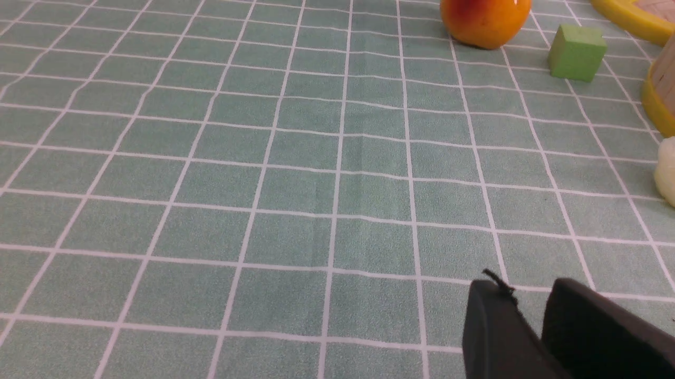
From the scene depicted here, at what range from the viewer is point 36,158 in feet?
0.992

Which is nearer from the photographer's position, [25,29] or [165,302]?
[165,302]

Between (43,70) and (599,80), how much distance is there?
0.471 meters

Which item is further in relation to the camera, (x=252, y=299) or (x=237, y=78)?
(x=237, y=78)

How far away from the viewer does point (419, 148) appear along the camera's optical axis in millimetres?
342

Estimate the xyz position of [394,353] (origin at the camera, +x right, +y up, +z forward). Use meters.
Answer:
(0.025, -0.075, 0.227)

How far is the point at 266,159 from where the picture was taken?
1.047ft

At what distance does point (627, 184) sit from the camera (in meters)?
0.333

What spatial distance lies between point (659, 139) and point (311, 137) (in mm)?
272

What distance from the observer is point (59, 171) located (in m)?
0.295

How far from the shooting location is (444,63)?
1.424 feet

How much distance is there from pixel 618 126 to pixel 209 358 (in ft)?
1.160

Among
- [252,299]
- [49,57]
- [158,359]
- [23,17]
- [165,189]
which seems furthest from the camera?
[23,17]

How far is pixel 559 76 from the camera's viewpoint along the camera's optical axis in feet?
1.416

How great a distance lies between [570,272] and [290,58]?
0.922ft

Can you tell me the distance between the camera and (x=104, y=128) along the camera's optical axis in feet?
1.076

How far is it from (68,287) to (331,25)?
1.108 feet

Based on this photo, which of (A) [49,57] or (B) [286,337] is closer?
(B) [286,337]

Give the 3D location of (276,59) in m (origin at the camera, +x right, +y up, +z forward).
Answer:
(-0.056, 0.119, 0.414)

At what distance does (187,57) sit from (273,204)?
0.621 ft

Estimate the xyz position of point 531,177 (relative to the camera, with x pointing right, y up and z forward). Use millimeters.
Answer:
(131, 13, 330)

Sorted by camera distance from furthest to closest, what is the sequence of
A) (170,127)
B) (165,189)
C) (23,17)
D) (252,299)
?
(23,17) > (170,127) > (165,189) > (252,299)

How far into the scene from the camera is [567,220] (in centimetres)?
30.2
